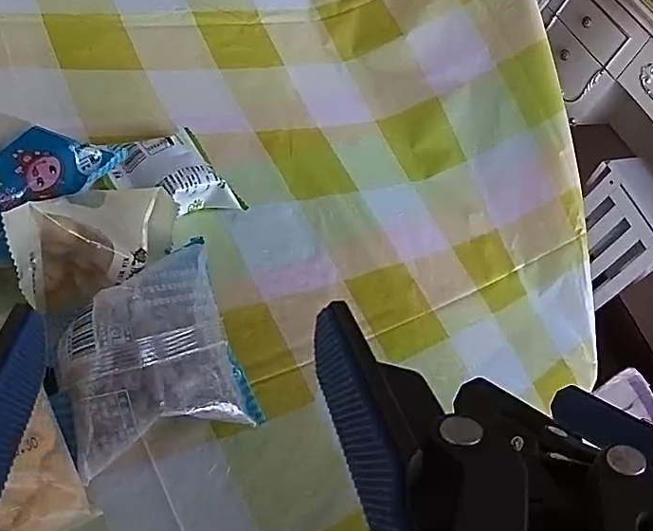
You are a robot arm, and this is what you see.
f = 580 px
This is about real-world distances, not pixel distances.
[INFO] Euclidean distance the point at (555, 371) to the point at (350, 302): 18.5 cm
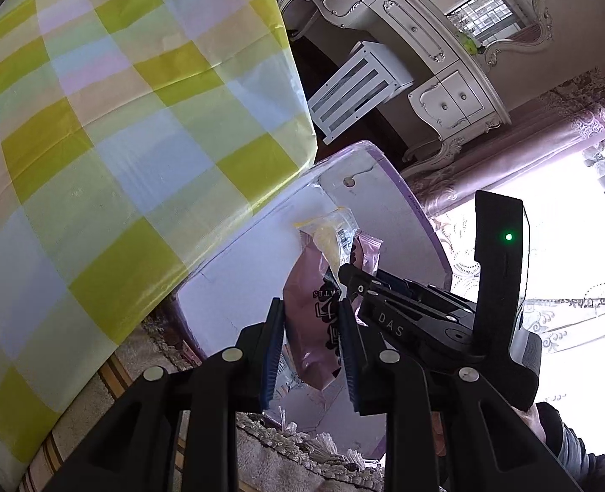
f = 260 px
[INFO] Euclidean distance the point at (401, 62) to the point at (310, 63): 71.5 cm
